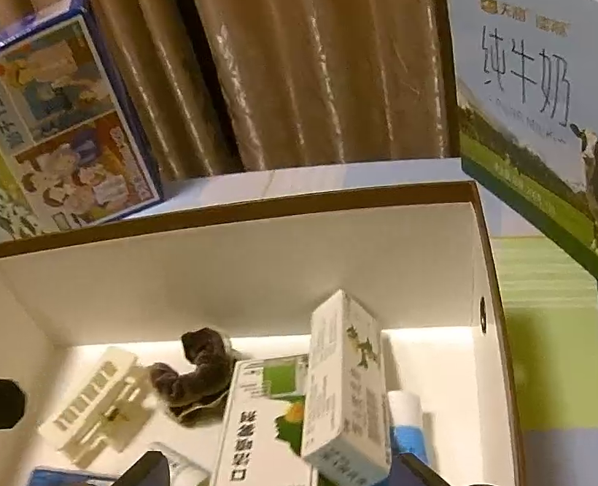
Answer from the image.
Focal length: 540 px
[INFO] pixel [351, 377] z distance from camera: 273mm.
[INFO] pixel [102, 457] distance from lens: 333mm.
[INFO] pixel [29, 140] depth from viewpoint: 470mm.
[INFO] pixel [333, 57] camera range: 1348mm.
